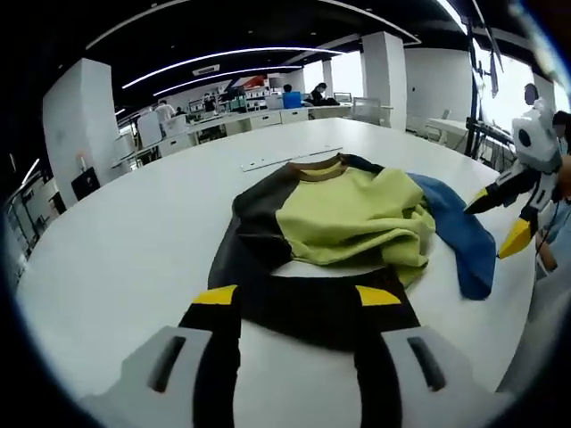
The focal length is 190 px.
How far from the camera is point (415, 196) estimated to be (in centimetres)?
19.1

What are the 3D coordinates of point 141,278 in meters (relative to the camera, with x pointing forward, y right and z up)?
(0.177, -0.204, -0.093)

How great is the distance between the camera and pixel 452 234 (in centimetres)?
18.2

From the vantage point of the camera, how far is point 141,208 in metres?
0.340

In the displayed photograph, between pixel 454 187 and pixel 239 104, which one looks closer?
pixel 454 187

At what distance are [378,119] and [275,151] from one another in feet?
8.219

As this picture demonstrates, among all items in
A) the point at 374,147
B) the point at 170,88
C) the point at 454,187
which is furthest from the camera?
the point at 170,88

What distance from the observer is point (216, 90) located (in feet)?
17.733

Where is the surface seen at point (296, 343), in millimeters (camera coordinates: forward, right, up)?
(123, 2, -108)

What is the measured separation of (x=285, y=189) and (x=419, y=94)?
5465 millimetres

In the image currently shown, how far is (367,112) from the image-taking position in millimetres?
2457

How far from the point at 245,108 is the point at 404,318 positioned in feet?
19.101

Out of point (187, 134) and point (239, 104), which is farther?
point (239, 104)

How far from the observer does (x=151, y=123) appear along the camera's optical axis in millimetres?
1544

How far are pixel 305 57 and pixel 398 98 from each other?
165.36 inches

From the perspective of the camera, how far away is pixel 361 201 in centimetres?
26.8

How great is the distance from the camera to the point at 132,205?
361 millimetres

